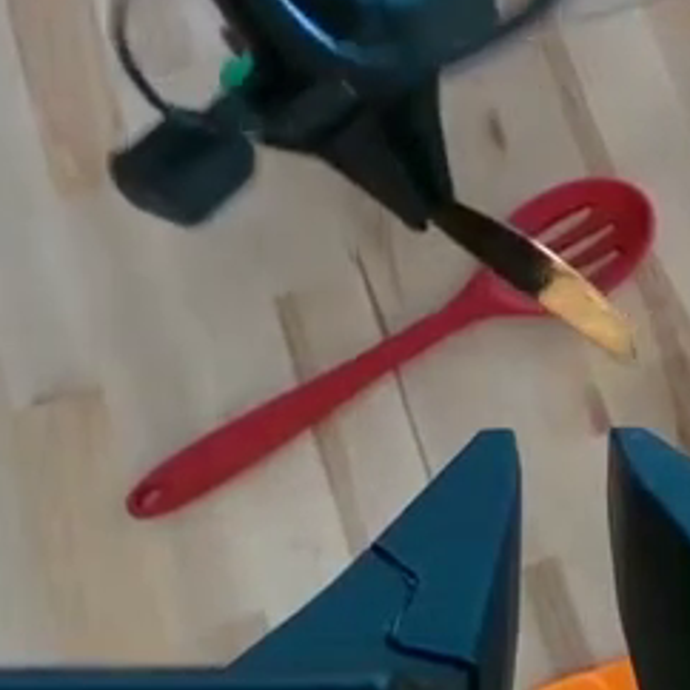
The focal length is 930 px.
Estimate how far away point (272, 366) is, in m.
0.434
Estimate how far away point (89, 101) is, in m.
0.462
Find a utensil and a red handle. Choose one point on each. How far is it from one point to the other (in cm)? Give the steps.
Utensil: at (585, 215), depth ≈ 44.1 cm
Red handle: at (212, 463), depth ≈ 41.1 cm
Difference in the image plane ≈ 20.2 cm
Depth difference = 44.1 − 41.1 = 3.0 cm
Straight-line distance = √(difference in the image plane² + depth difference²) = √(20.2² + 3.0²) = 20.4 cm
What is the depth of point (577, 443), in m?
0.426
